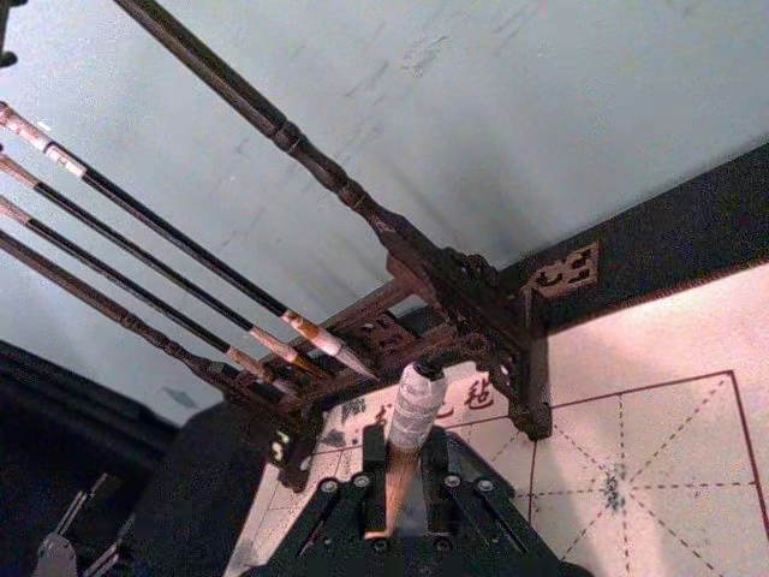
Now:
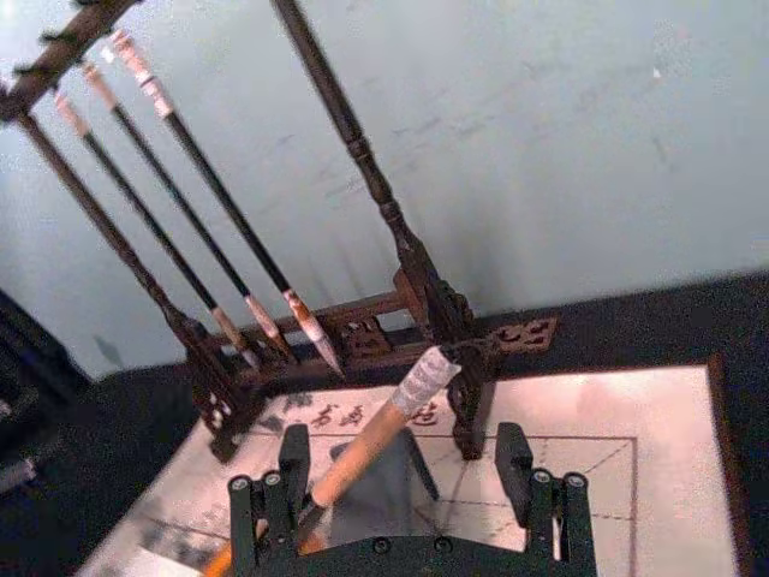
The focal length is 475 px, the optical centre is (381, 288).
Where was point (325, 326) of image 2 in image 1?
[340, 335]
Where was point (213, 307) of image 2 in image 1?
[225, 348]
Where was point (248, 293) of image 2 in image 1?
[250, 326]
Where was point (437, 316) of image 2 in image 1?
[449, 293]
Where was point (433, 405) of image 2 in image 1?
[485, 383]
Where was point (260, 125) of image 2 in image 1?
[210, 142]
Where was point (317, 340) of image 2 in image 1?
[336, 353]
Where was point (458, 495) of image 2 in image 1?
[534, 487]
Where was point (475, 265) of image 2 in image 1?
[487, 210]
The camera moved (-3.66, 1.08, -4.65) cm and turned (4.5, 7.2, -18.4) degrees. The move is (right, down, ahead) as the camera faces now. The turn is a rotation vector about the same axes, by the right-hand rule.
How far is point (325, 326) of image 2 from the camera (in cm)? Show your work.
Match in image 1: (340, 335)
Lens distortion: small
With the camera's turn undone = (340, 335) rotated by (-4.5, -7.2, 18.4) degrees = (260, 348)
Disparity in x = 260 - 325 = -65 px
Pixels from centre = 260 - 381 = -121 px
Depth = (focal length · move right - pixels from centre · move ahead) / disparity = (475 · (-3.66) - (-121) · (-4.65)) / (-65) = (-1738.5 - 562.65) / (-65) = -2301.15 / (-65) = 35.4 cm
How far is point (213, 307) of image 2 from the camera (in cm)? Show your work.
Match in image 1: (225, 348)
Lens distortion: small
With the camera's turn undone = (225, 348) rotated by (-4.5, -7.2, 18.4) degrees = (137, 324)
Disparity in x = 137 - 213 = -76 px
Pixels from centre = 137 - 381 = -244 px
Depth = (focal length · move right - pixels from centre · move ahead) / disparity = (475 · (-3.66) - (-244) · (-4.65)) / (-76) = (-1738.5 - 1134.6) / (-76) = -2873.1 / (-76) = 37.8 cm
